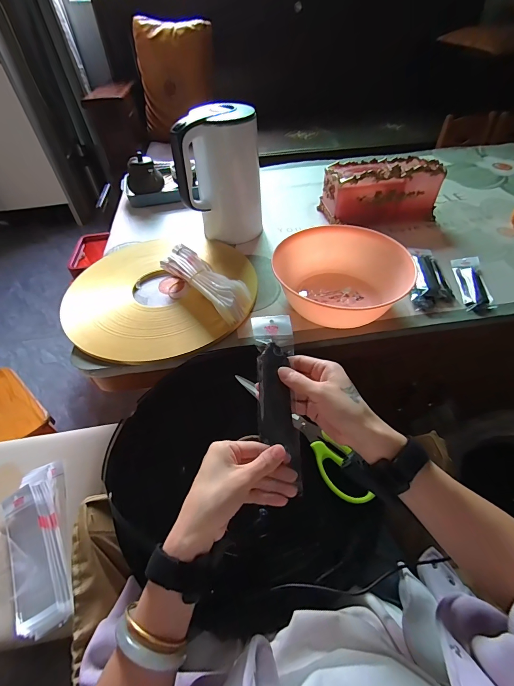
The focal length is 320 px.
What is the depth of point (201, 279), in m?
0.570
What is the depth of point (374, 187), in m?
0.735
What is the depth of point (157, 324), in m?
0.635
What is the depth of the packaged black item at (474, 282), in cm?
62.5
